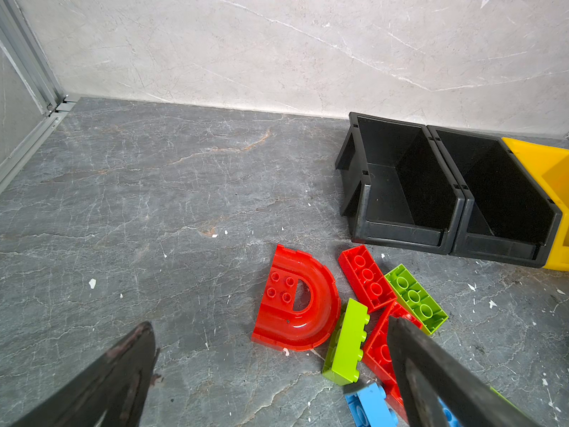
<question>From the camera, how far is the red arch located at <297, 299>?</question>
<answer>26.2 cm</answer>
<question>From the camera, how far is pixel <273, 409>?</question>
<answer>21.0 cm</answer>
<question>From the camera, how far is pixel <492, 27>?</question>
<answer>43.1 cm</answer>
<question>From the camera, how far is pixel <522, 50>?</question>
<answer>46.7 cm</answer>
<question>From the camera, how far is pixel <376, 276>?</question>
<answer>27.5 cm</answer>
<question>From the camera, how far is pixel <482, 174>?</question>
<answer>39.2 cm</answer>
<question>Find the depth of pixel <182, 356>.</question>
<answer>22.0 cm</answer>
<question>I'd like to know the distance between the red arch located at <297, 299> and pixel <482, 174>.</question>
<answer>35.9 cm</answer>
